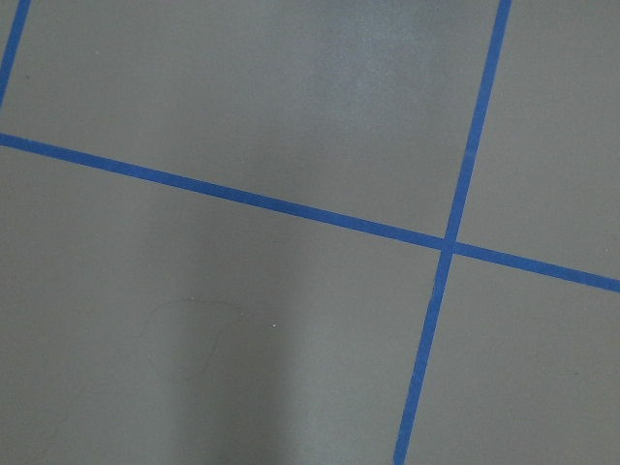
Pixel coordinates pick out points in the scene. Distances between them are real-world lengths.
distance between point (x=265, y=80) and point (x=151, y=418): 300 mm.
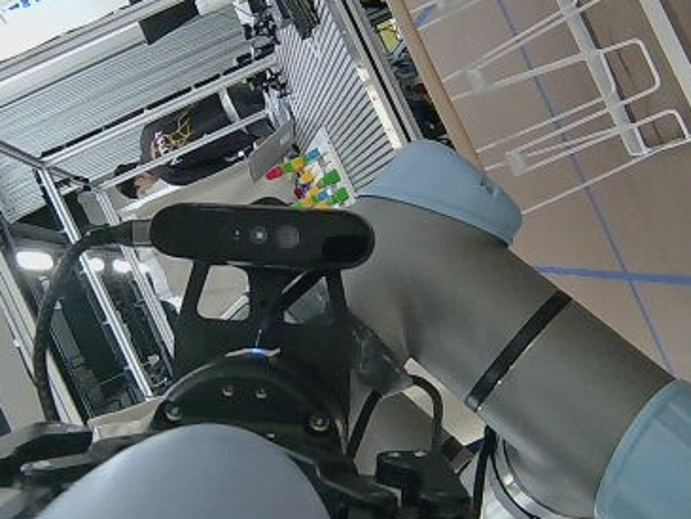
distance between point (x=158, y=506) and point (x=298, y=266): 190 mm.
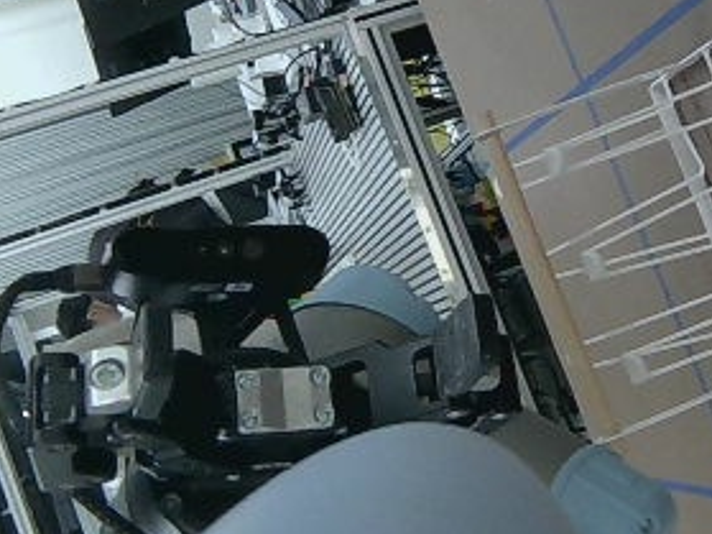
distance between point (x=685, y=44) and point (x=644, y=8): 57 mm.
